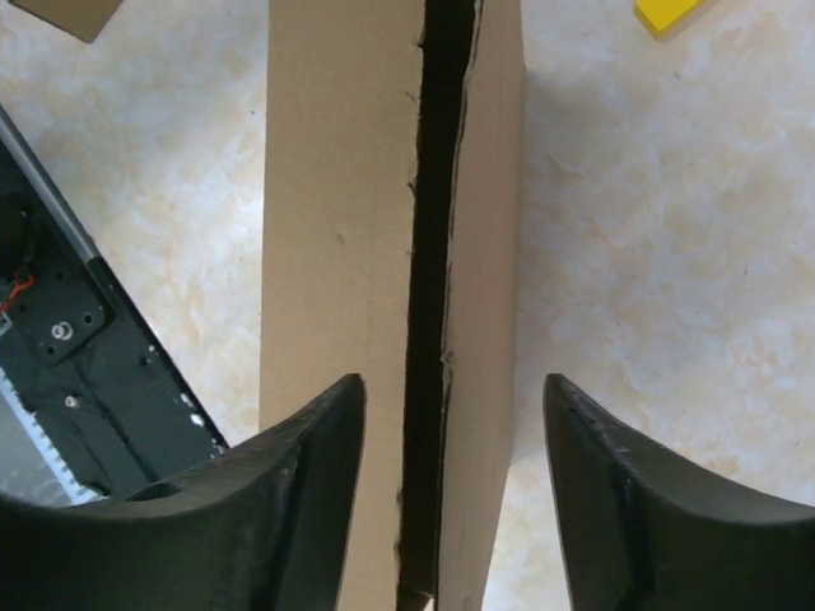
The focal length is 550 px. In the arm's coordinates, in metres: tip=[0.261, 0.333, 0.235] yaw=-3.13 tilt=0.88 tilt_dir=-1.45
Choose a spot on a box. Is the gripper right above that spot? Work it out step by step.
Box: pixel (395, 111)
Where the gripper would land: (506, 342)
Error right in the image ≈ -0.023 m
Error up in the image ≈ 0.084 m
Image right, in the arm's axes = (cos(yaw), sin(yaw)) = (cos(-3.13), sin(-3.13)) = (-1.000, -0.012)
Image up, in the arm's axes = (-sin(yaw), cos(yaw)) = (0.012, -1.000)
Move = error right × image right + error up × image up = -0.023 × (-1.000, -0.012) + 0.084 × (0.012, -1.000) = (0.024, -0.084) m
New position = tip + move = (0.261, 0.333) + (0.024, -0.084) = (0.285, 0.249) m
Distance to move = √(0.024² + (-0.084)²) = 0.087 m
Lined up (within 0.02 m)? 0.087 ≥ 0.02, so no
